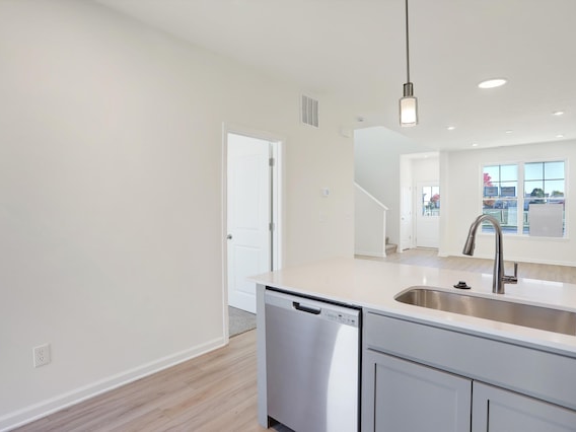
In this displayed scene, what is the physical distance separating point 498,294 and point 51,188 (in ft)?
8.34

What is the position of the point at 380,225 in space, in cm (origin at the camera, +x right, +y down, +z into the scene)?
(220, 23, 796)

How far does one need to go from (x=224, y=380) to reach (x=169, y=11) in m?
2.62

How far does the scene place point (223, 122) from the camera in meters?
2.97

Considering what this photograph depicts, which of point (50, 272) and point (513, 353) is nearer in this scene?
point (513, 353)

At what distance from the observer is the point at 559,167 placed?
7004 millimetres

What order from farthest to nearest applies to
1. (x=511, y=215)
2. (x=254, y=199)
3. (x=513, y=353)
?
(x=511, y=215), (x=254, y=199), (x=513, y=353)

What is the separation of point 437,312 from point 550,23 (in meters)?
2.41

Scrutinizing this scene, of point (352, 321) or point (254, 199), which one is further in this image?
point (254, 199)

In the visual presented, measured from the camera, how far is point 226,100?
118 inches

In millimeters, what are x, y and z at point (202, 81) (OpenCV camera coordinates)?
(-721, -1131, 2822)

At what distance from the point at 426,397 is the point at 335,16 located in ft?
7.70

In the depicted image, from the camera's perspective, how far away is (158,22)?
7.96 feet

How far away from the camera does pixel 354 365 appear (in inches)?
61.0

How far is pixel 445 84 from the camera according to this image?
11.9 ft

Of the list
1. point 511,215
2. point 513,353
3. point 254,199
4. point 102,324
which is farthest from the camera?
point 511,215

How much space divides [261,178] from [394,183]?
238 inches

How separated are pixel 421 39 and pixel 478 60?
2.49 feet

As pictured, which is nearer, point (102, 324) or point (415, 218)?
point (102, 324)

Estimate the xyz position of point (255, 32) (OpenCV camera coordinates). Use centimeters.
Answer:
(-25, -140, 257)

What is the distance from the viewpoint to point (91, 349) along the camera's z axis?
7.28 ft

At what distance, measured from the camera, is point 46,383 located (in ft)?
6.65

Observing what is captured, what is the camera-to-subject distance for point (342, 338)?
1.57 m
